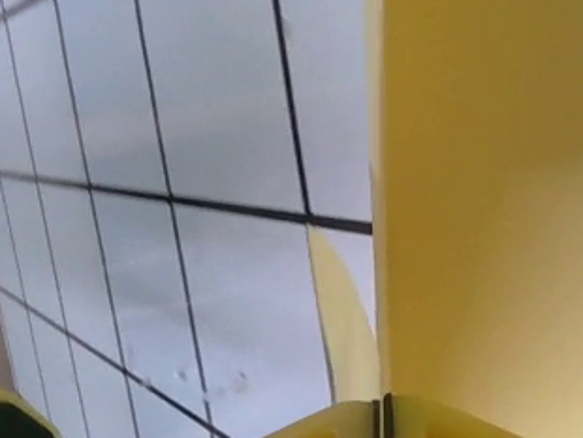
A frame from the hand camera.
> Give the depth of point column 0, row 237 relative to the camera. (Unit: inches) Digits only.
23.8
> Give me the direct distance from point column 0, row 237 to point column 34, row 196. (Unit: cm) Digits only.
13.1
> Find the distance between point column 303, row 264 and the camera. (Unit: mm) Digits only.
233
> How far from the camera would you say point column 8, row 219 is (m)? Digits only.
0.570
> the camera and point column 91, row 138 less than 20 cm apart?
No
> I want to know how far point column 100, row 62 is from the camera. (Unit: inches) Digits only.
13.4
